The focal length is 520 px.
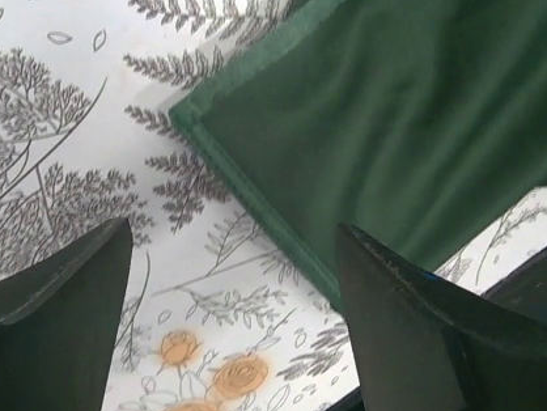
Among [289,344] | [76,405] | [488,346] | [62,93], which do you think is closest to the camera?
[488,346]

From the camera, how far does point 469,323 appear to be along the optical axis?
0.260 ft

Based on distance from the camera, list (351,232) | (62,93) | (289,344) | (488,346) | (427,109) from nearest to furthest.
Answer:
1. (488,346)
2. (351,232)
3. (62,93)
4. (427,109)
5. (289,344)

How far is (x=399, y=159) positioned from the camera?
19.1 cm

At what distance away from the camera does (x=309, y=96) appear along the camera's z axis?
173 mm

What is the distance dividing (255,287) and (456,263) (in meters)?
0.103

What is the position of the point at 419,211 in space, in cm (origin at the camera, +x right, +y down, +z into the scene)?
(5.6, 0.2, 20.4)

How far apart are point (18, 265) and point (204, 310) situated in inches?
3.16

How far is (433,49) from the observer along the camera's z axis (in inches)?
7.03

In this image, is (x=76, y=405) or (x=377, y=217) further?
(x=377, y=217)

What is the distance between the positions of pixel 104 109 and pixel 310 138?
71 mm

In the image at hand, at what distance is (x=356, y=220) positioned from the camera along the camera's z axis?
7.61 inches

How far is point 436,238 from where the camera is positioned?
0.209m

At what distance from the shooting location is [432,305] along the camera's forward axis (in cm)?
8.9

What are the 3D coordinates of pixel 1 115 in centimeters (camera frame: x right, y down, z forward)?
(-8.9, -2.9, 15.9)

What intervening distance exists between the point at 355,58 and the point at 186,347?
146 millimetres

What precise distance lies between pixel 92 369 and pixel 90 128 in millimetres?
88

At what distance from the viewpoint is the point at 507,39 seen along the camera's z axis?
0.578 ft

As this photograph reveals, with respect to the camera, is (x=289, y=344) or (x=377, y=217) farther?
(x=289, y=344)

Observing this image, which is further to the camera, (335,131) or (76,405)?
(335,131)

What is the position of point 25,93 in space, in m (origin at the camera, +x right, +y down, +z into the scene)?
(-0.080, -0.036, 0.158)

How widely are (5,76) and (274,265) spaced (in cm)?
13.0

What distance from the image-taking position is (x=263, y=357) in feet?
0.834
